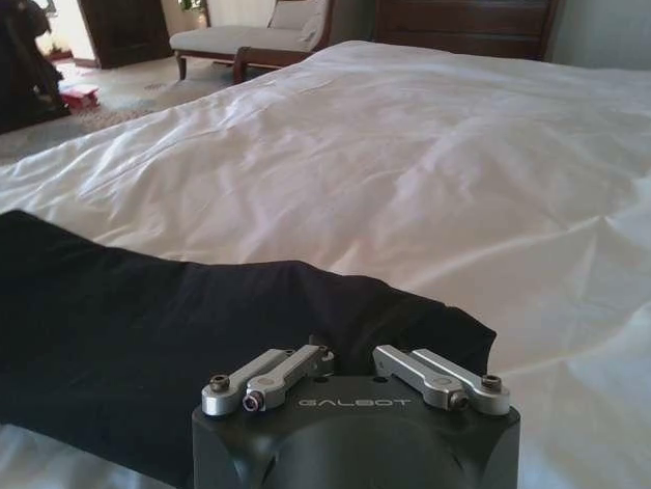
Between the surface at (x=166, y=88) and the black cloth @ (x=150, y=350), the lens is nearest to the black cloth @ (x=150, y=350).
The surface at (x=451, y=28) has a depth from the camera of 2.64 meters.
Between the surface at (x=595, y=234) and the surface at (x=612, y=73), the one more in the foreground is the surface at (x=595, y=234).
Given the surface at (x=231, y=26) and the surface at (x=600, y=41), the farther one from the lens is the surface at (x=231, y=26).
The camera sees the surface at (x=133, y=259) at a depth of 0.42 meters.
